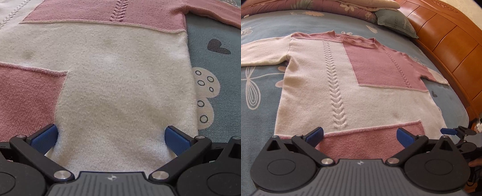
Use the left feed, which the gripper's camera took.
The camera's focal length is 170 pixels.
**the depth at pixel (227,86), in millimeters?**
Depth: 178 mm.

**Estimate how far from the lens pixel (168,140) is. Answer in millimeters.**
That's 130 mm.

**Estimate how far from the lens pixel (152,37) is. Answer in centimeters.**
Around 21.5 cm.

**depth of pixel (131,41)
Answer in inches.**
It's 8.2 in away.

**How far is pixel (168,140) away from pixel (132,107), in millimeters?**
48 mm or so.

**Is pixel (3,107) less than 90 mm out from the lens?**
no

